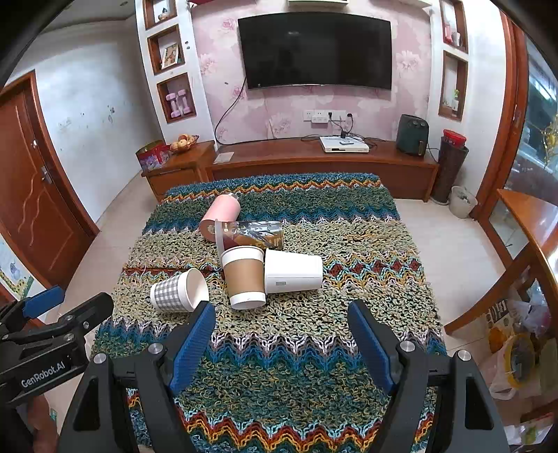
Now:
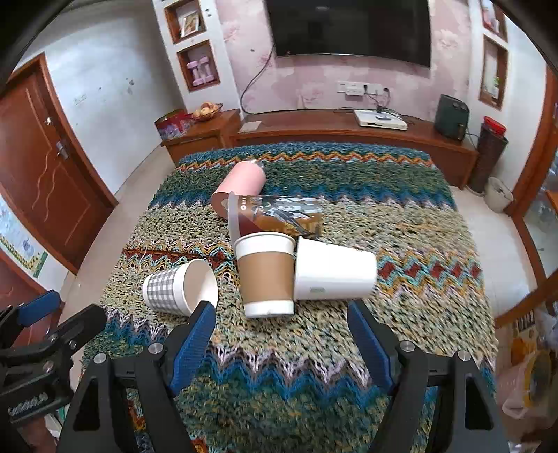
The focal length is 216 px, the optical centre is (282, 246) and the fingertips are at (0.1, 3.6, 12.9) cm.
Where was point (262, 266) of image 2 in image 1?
[241, 269]
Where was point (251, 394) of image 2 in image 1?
[239, 367]
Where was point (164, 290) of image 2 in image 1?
[170, 291]
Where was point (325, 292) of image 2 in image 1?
[287, 285]
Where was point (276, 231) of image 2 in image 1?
[250, 245]
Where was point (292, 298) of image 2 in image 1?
[264, 291]
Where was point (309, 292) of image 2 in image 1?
[275, 285]
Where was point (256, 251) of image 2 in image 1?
[236, 259]
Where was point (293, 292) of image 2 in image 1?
[264, 287]
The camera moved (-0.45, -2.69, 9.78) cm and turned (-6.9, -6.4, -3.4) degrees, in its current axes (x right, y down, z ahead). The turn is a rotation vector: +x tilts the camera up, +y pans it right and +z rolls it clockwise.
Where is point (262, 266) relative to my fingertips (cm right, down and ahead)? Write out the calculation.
Match in image 1: (241, 269)
Lens distortion: small
With the camera's turn undone = (241, 269) rotated by (6.9, 6.4, 3.4) degrees = (265, 241)
Shift in y = 241 - 266 = -25 px
Pixels from centre = 241 - 246 = -5 px
Depth = (focal length * move down - pixels from centre * move ahead) / shift = (216 * (-2.69) - (-5) * 9.78) / (-25) = (-581.04 - (-48.9)) / (-25) = -532.14 / (-25) = 21.3 cm
Right of the camera = (x - centre x) * depth / focal length = (262 - 282) * 21.3 / 216 = -2.0 cm
Down from the camera = (y - centre y) * depth / focal length = (266 - 246) * 21.3 / 216 = 2.0 cm
From the fingertips = (right, down, depth) - fingertips = (-2.0, 2.0, 21.3) - (0.1, 3.6, 12.9) = (-2.1, -1.6, 8.4) cm
Would the fingertips close on that exact spot? no
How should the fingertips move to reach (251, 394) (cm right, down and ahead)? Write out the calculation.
Match in image 1: (239, 367)
Lens distortion: too large to triangulate
Depth ≈ 19.4 cm
Right of the camera ≈ -3.4 cm
Down from the camera ≈ 16.3 cm
From the fingertips = (right, down, depth) - fingertips = (-3.4, 16.3, 19.4) - (0.1, 3.6, 12.9) = (-3.5, 12.7, 6.5) cm
Would the fingertips close on that exact spot? no
